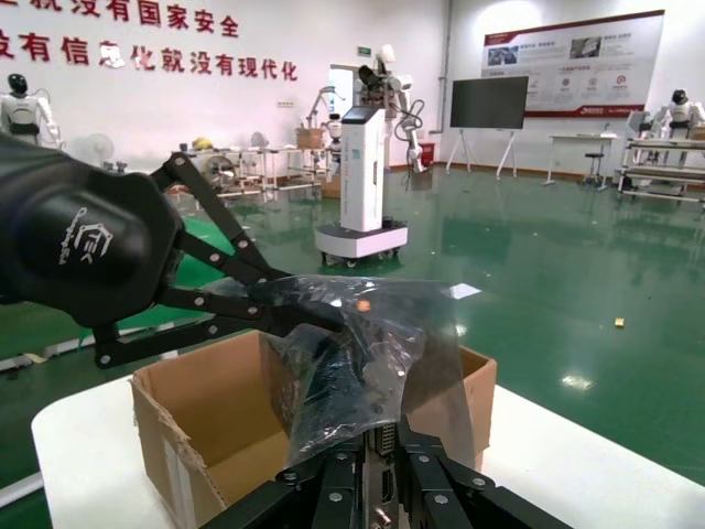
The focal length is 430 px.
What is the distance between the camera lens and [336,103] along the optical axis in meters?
5.76

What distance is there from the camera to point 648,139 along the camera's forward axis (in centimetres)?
497.6

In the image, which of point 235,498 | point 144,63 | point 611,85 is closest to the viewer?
point 235,498

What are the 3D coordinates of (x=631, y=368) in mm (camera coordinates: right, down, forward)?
(1265, 463, 1954)

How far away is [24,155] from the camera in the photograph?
18.9cm

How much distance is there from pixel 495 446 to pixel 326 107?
223.07 inches

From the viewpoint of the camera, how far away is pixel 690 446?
150.0cm

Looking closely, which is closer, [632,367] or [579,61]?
[632,367]

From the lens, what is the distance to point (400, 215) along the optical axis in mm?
4538

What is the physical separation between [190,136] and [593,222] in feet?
14.58

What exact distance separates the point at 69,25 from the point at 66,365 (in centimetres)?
374.8

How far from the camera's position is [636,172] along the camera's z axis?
5.08 m

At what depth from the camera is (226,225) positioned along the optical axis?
224mm

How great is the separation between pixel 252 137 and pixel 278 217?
1466 mm

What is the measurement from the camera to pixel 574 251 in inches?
136.87

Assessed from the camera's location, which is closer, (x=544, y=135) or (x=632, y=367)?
(x=632, y=367)

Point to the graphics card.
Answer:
[386,494]

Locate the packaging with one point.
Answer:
(353, 343)

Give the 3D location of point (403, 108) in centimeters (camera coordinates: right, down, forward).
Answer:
(33.9, -110.2, 299.2)
